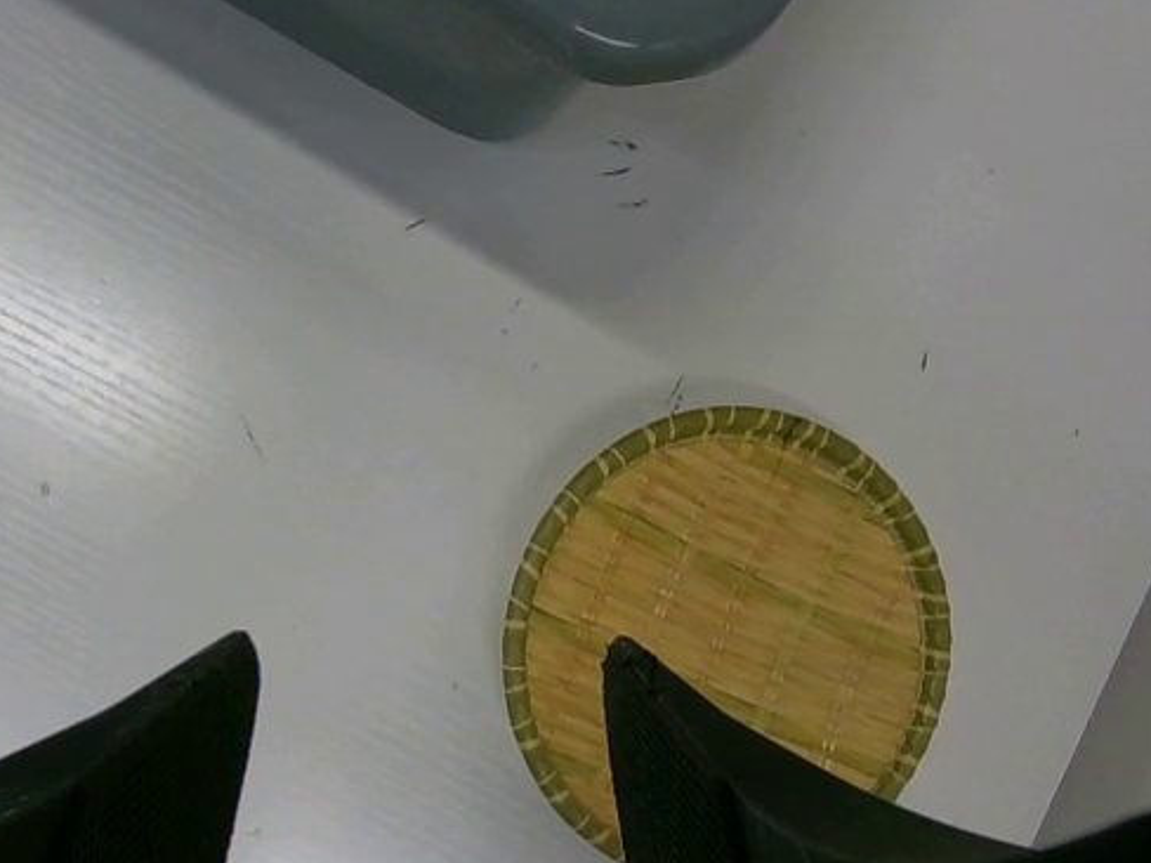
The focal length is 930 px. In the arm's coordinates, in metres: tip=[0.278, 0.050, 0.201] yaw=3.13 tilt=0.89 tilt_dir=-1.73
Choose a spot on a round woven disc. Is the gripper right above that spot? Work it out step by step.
Round woven disc: at (734, 541)
Going straight down, the gripper lands at: (356, 588)
Error right in the image: about 0.141 m
Error up in the image: about 0.018 m
Image right, in the arm's axes = (cos(yaw), sin(yaw)) = (cos(3.13), sin(3.13)) = (-1.000, 0.012)
Image up, in the arm's axes = (-sin(yaw), cos(yaw)) = (-0.012, -1.000)
Move = error right * image right + error up * image up = 0.141 * (-1.000, 0.012) + 0.018 * (-0.012, -1.000) = (-0.141, -0.016) m
New position = tip + move = (0.278, 0.050) + (-0.141, -0.016) = (0.137, 0.034) m
Length of the move = sqrt((-0.141)^2 + (-0.016)^2) = 0.142 m
Lined up (within 0.02 m)? 0.142 >= 0.02, so no
